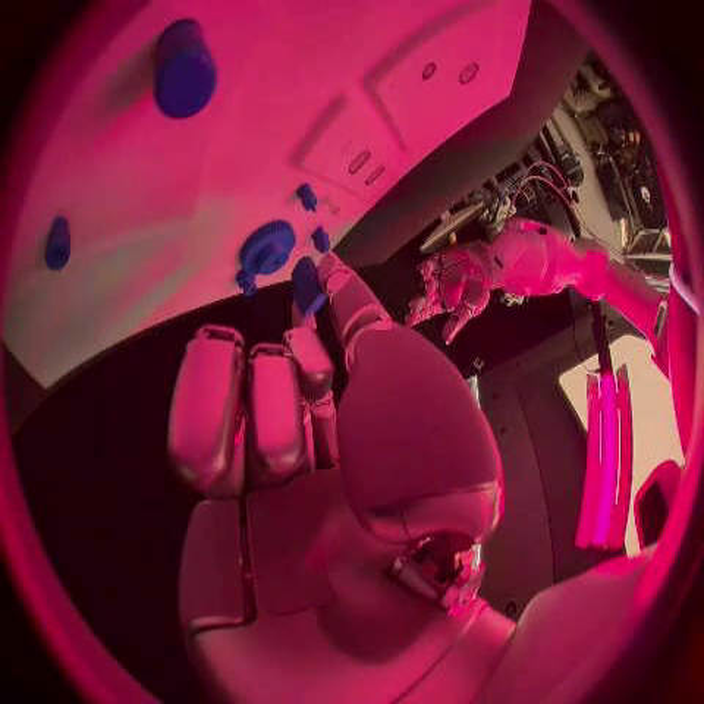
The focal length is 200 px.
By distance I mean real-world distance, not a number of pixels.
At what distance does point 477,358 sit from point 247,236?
3.11 m

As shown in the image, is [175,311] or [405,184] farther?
[405,184]

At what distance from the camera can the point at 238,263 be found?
7.02 inches

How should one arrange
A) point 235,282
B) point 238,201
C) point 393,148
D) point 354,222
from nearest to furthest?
point 238,201 → point 393,148 → point 235,282 → point 354,222

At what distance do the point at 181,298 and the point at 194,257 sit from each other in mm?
51

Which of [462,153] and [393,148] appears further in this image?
[462,153]

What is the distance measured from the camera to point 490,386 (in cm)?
218.8

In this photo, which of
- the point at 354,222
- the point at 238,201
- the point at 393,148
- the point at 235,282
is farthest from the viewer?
the point at 354,222

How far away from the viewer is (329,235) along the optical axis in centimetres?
26.5

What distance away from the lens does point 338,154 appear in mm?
125

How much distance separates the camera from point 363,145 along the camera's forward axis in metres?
0.13

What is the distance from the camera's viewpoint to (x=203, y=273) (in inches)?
5.89

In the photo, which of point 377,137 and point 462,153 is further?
point 462,153

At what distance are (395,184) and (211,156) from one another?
230mm

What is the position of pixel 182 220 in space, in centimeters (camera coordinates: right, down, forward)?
(-10.7, -6.8, 9.0)

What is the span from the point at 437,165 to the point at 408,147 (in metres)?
0.10

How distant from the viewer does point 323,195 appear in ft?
0.57

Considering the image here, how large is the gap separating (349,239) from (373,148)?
18.6 centimetres

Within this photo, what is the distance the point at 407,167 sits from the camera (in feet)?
0.66

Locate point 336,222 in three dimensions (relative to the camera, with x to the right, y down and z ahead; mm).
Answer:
(-14, -137, 241)

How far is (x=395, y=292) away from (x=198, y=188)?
1.62 m

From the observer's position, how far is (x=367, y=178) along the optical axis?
0.578 feet

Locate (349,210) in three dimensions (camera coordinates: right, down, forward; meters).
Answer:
(0.003, -0.147, 0.233)
